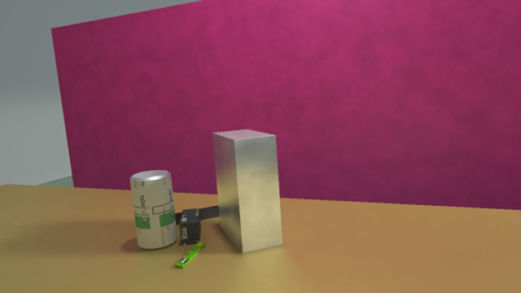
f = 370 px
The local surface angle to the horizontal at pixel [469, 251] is 0°.
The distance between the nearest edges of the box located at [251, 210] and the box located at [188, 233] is 0.036 m.
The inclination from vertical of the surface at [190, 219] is 88°.
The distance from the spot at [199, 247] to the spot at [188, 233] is 0.037 m.
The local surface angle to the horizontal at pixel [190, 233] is 90°.
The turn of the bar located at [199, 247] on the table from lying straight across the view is 74°.
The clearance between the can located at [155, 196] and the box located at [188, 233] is 0.009 m.
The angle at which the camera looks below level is 8°.
